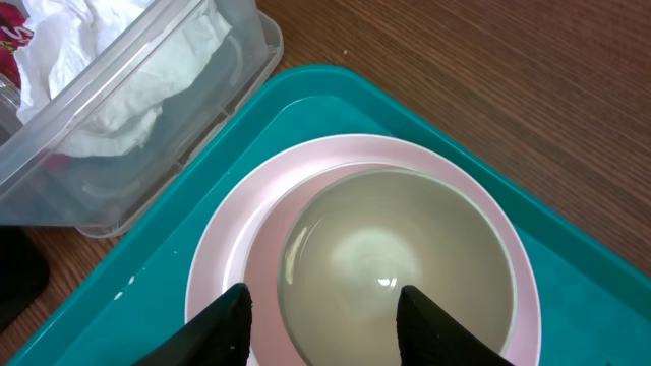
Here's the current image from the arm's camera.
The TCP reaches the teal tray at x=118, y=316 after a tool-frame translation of 12.7 cm to the left, 8.9 cm down and 7.7 cm forward.
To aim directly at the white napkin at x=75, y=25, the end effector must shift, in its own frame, up.
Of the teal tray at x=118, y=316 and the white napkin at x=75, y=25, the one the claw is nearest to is the teal tray.
